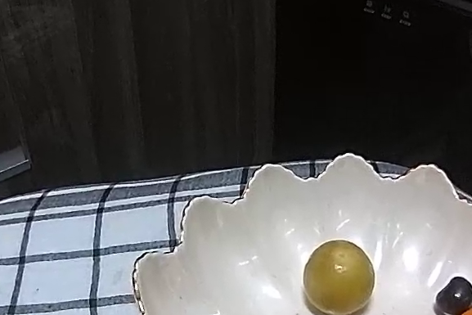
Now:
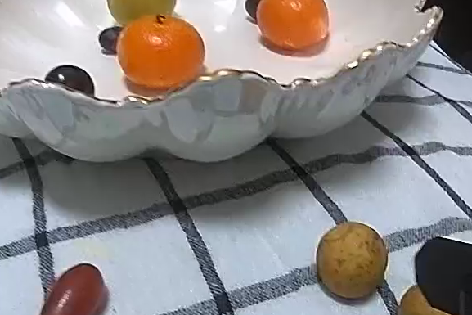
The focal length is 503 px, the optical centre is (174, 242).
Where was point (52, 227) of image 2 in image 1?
out of view
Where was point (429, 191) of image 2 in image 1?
out of view
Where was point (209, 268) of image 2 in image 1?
out of view
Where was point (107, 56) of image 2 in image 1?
out of view
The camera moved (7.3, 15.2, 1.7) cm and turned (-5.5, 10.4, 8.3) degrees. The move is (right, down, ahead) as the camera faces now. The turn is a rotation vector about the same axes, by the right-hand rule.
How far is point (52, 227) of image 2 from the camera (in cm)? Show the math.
Match in image 1: out of view, so can't triangulate
Estimated depth ≈ 21.1 cm
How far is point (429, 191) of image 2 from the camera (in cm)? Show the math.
Match in image 1: out of view, so can't triangulate
Estimated depth ≈ 20.9 cm
